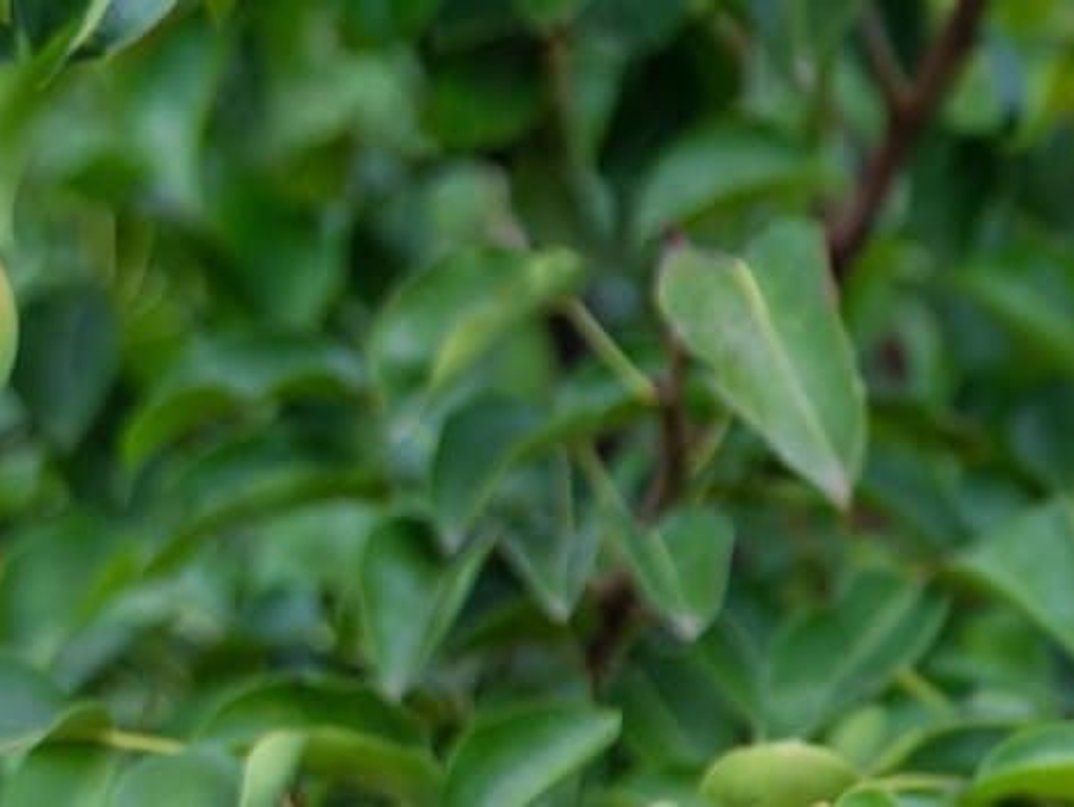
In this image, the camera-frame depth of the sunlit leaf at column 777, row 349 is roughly 108.0 cm.
